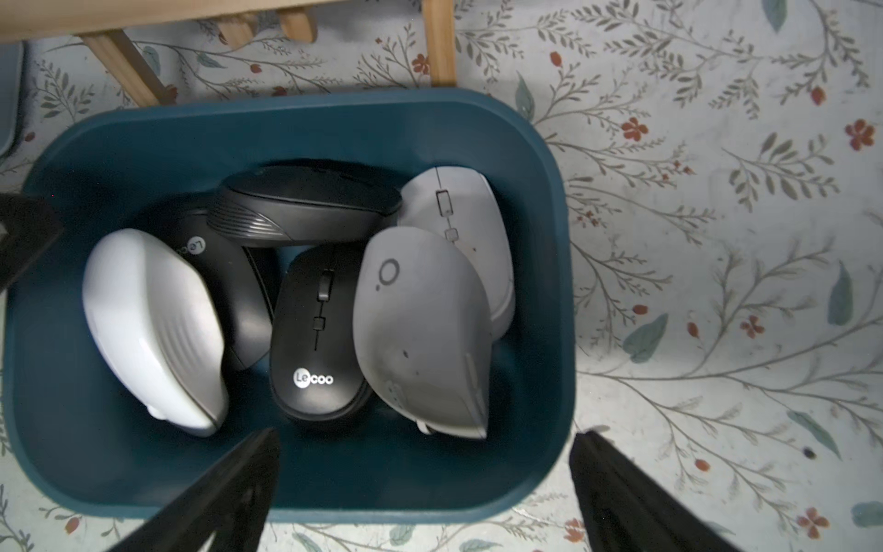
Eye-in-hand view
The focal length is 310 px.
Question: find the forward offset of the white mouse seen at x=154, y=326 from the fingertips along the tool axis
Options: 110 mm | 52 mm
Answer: 52 mm

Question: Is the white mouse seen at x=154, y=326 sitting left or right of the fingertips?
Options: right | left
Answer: left

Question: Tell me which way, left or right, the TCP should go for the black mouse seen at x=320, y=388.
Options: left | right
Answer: left

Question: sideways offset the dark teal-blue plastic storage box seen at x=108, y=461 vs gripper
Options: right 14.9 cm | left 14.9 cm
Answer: left 14.9 cm

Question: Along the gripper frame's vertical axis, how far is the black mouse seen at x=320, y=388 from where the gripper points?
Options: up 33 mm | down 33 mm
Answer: down 33 mm

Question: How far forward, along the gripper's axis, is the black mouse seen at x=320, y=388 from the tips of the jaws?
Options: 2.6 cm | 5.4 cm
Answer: 5.4 cm

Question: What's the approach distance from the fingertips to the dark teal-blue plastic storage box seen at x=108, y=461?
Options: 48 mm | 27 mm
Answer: 27 mm

